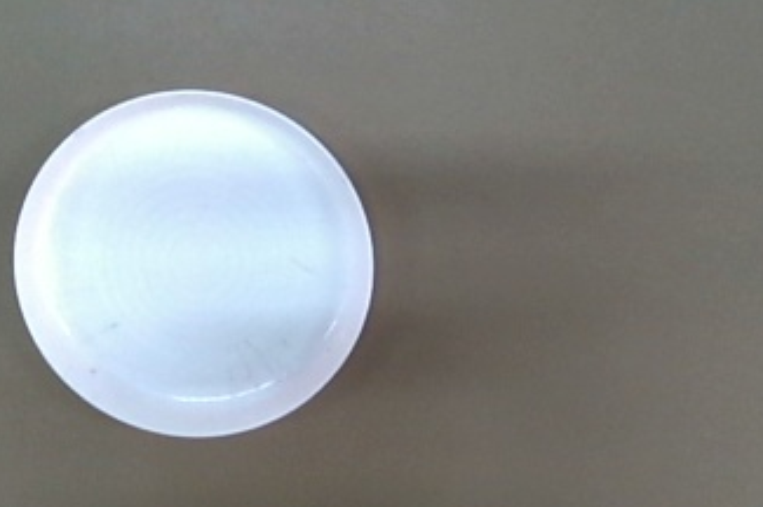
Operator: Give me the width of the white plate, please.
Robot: 18.5 centimeters
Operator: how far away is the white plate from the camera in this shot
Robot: 48.5 centimeters
